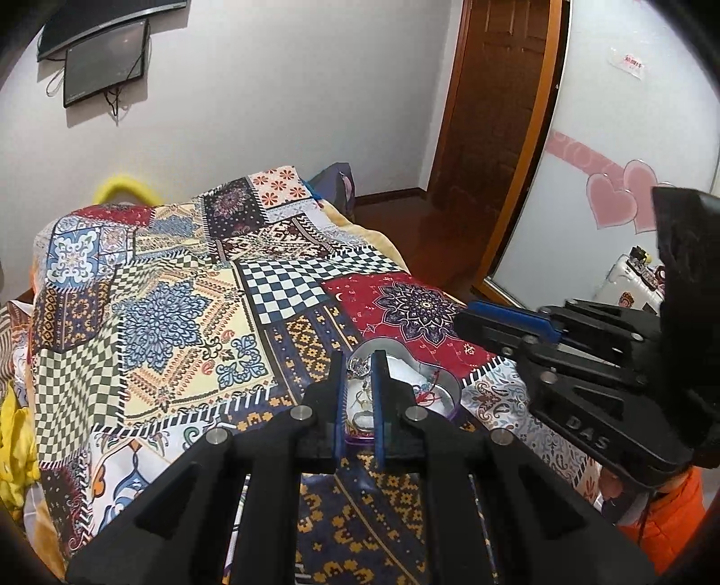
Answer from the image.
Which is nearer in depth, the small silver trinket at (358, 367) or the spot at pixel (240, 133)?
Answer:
the small silver trinket at (358, 367)
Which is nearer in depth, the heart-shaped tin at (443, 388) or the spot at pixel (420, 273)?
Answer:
the heart-shaped tin at (443, 388)
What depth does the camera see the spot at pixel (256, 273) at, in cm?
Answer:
34.1 cm
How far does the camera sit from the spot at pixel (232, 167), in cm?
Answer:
116.3 cm
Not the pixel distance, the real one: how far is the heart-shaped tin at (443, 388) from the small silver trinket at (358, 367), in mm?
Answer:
74 mm
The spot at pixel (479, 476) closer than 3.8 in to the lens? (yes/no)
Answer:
yes
